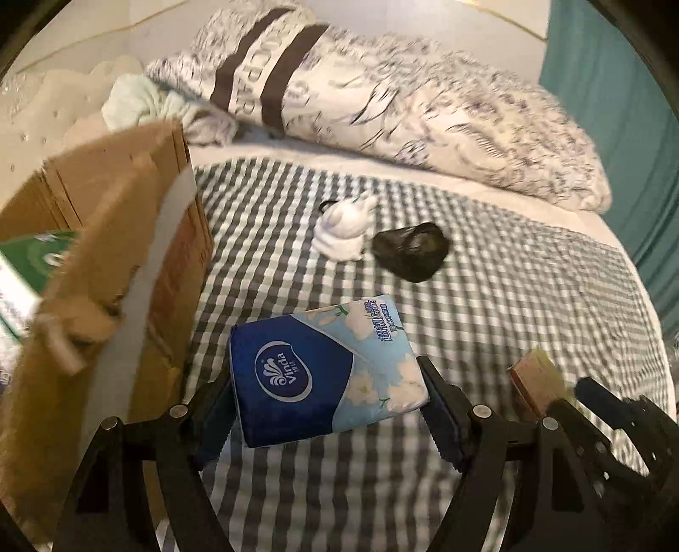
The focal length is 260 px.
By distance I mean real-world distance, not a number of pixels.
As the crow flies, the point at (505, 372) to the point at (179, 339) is 27.1cm.
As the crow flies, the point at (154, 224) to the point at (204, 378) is 11.7cm.
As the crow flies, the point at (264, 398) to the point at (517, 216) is 45.8cm.
